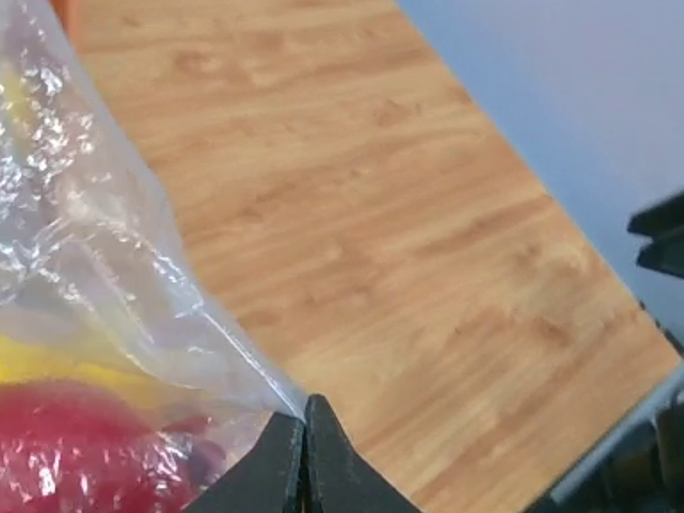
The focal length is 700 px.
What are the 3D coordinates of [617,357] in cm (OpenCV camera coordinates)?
(30.7, 11.4, 78.0)

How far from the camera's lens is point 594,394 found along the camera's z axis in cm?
73.2

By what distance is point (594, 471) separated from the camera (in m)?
0.66

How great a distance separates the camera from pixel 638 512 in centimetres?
61.5

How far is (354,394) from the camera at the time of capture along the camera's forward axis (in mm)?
597

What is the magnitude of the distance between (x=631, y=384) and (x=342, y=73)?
48.3 centimetres

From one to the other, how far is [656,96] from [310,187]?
1.401 feet

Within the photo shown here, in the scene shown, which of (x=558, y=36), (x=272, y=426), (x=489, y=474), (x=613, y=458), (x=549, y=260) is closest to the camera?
(x=272, y=426)

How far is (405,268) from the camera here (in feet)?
2.33

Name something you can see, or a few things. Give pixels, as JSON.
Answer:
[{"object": "fake food", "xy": [20, 457]}]

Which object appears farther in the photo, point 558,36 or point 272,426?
point 558,36

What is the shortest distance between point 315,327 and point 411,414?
0.12 meters

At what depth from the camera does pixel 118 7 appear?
0.73 m

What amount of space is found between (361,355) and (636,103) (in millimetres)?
481

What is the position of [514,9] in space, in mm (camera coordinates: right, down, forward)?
(218, -313, 920)

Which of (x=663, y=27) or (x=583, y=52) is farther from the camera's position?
(x=583, y=52)

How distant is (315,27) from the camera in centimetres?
86.7

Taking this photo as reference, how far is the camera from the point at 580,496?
63.6 cm
